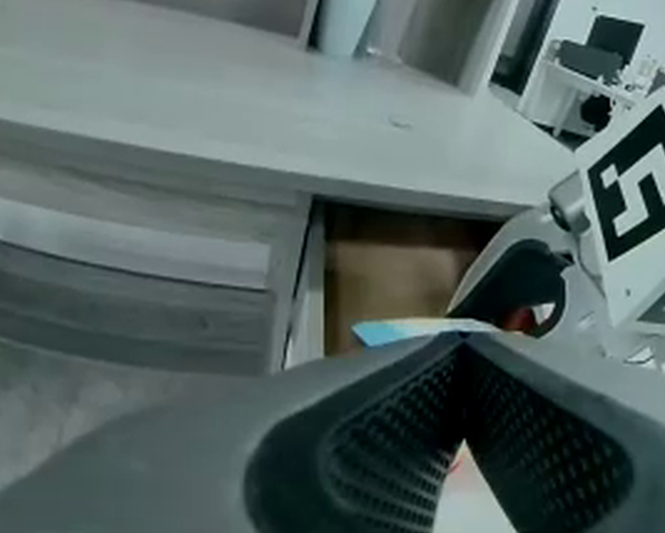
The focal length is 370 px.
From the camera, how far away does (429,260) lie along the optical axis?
14.41 inches

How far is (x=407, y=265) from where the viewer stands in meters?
0.359

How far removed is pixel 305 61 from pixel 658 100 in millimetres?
392

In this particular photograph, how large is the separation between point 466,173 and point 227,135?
6.39 inches

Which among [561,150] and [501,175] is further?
[561,150]

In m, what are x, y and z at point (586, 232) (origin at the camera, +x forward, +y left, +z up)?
(0.157, -0.122, 0.011)

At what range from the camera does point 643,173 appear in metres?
0.112

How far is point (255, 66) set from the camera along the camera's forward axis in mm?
341

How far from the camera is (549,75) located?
2.887 meters

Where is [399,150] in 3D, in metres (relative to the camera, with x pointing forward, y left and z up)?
(0.257, -0.045, 0.081)

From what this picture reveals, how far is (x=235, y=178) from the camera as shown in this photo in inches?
8.03

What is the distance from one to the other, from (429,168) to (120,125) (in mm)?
190

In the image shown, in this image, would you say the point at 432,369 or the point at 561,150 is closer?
the point at 432,369

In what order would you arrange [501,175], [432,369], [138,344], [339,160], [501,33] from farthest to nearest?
[138,344] → [501,33] → [501,175] → [339,160] → [432,369]

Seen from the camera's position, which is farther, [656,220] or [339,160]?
[339,160]

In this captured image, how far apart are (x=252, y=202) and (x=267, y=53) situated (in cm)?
23.5

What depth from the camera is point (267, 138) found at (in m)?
0.228

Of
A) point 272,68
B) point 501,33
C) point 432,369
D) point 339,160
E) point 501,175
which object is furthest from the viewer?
point 501,33

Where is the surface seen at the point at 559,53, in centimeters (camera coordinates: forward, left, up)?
(261.1, -201.0, 190.7)

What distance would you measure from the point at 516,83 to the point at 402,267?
3689mm

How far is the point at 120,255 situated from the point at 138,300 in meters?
0.074

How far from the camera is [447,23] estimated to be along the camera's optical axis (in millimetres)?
513

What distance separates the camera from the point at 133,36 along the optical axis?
1.082 ft
